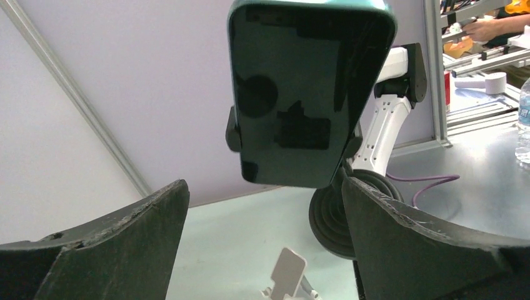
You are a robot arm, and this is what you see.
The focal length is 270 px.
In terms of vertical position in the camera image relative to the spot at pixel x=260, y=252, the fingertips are further up.
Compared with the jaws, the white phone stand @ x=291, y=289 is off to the right.
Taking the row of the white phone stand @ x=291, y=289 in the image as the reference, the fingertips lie above it.
